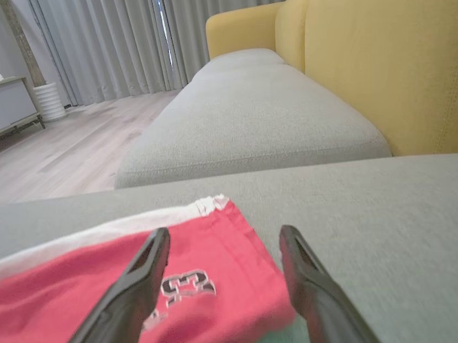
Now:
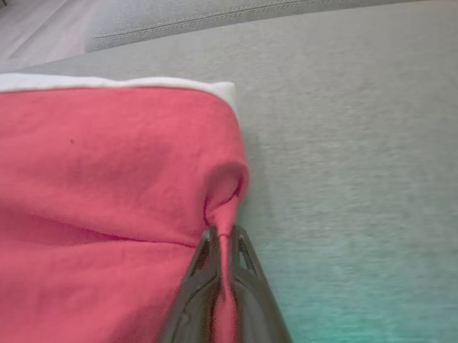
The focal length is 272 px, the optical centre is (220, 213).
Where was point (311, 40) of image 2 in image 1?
[295, 195]
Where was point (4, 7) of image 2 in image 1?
[42, 130]
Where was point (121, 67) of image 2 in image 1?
[154, 208]
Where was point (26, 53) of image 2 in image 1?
[55, 169]
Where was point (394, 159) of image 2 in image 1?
[358, 293]
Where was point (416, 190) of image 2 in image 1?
[375, 319]
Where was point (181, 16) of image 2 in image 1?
[196, 161]
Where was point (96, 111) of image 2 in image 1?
hidden
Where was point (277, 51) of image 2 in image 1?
[271, 203]
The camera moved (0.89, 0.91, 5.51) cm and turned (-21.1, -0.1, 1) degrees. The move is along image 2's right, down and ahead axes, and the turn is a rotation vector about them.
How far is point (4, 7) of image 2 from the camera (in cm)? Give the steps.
In image 1: (42, 130)
Lens distortion: too large to triangulate
Depth ≈ 213.4 cm
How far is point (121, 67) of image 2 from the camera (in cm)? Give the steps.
In image 1: (154, 208)
Lens distortion: small
Corrected for the turn = (154, 208) rotated by (21.1, 0.1, -1) degrees = (148, 104)
Parallax in y = 104 − 67 = 37 px
Pixels from centre = 104 − 213 = -109 px
Depth = (focal length × move down − pixels from centre × move ahead) / parallax = (272 × 0.91 − (-109) × 5.51) / 37 = (247.52 − (-600.59)) / 37 = 848.11 / 37 = 22.9 cm
